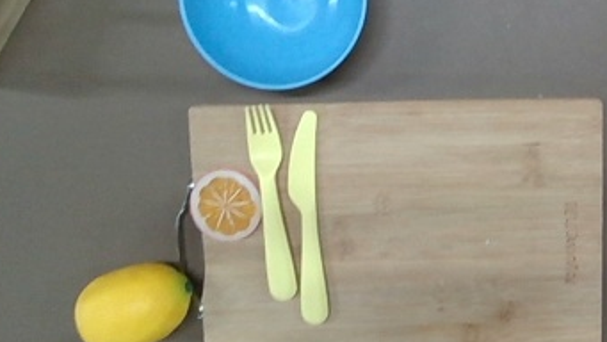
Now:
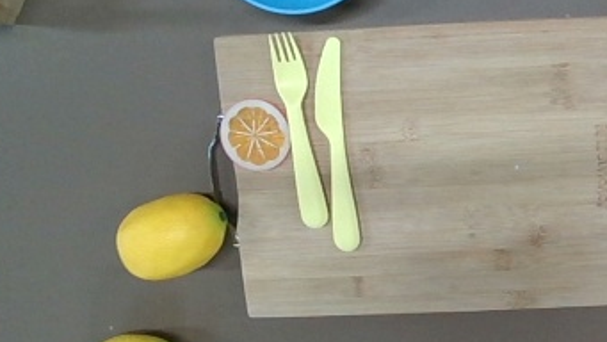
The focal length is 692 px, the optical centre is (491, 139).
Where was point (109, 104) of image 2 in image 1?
[75, 170]
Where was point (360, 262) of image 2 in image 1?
[327, 335]
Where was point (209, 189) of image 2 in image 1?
[175, 259]
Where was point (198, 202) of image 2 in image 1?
[164, 272]
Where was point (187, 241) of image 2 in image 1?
[150, 312]
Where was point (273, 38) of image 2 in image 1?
[249, 110]
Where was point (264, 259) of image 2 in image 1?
[228, 330]
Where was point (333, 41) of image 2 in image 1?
[310, 115]
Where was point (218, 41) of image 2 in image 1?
[192, 111]
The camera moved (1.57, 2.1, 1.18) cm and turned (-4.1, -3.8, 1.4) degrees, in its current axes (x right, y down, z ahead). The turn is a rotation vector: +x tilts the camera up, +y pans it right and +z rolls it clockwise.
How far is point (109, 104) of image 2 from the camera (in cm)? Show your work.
In image 1: (75, 170)
Lens distortion: small
Without the rotation = (75, 170) rotated by (4.1, 3.8, -1.4) degrees = (136, 129)
Disparity in x = 136 - 109 = 27 px
Pixels from centre = 136 - 491 = -355 px
Depth = (focal length · move right - pixels from centre · move ahead) / disparity = (692 · 1.57 - (-355) · 1.18) / 27 = (1086.44 - (-418.9)) / 27 = 1505.34 / 27 = 55.8 cm
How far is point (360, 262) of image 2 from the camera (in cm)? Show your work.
In image 1: (327, 335)
Lens distortion: small
Without the rotation = (327, 335) rotated by (4.1, 3.8, -1.4) degrees = (381, 284)
Disparity in y = 284 - 262 = 22 px
Pixels from centre = 284 - 139 = 145 px
Depth = (focal length · move down - pixels from centre · move ahead) / disparity = (692 · 2.1 - 145 · 1.18) / 22 = (1453.2 - 171.1) / 22 = 1282.1 / 22 = 58.3 cm
